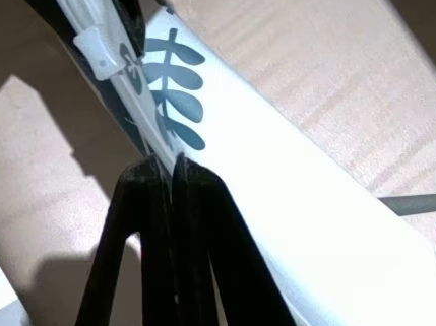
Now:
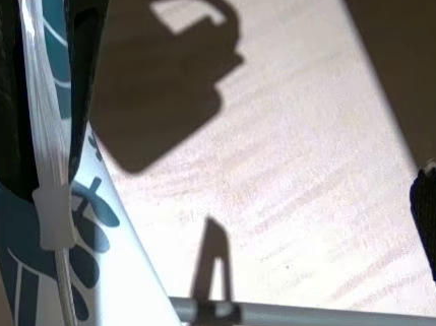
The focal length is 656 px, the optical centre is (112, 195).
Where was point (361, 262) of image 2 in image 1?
[392, 153]
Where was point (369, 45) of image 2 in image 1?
out of view
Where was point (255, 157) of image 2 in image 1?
[276, 76]
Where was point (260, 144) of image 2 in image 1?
[278, 63]
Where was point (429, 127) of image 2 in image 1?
out of view
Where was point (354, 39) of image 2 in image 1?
out of view
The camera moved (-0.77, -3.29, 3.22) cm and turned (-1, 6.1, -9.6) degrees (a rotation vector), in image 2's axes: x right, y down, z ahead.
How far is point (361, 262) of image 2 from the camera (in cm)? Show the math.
In image 1: (392, 153)
Lens distortion: small
With the camera's turn undone = (392, 153) rotated by (1, -6.1, 9.6) degrees = (317, 183)
Disparity in y = 183 - 262 = -79 px
Pixels from centre = 183 - 195 = -12 px
Depth = (focal length * move down - pixels from centre * move ahead) / disparity = (656 * (-3.29) - (-12) * 3.22) / (-79) = (-2158.24 - (-38.64)) / (-79) = -2119.6 / (-79) = 26.8 cm
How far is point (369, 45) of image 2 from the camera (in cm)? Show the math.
In image 1: out of view, so can't triangulate
Estimated depth: about 28.2 cm
